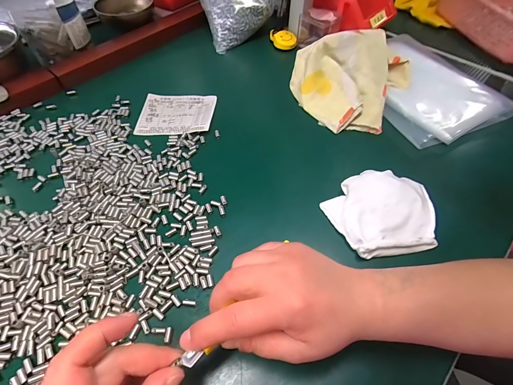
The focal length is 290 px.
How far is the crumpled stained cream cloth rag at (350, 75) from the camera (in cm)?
42.7
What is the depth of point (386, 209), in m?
0.305
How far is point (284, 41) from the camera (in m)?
0.535
